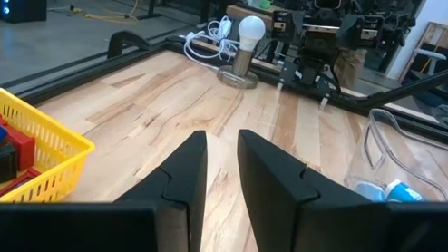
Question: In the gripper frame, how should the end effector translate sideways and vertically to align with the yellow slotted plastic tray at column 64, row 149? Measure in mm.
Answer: Move 144 millimeters left and 98 millimeters down.

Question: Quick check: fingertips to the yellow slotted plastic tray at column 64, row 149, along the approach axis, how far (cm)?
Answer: Roughly 15.6 centimeters.

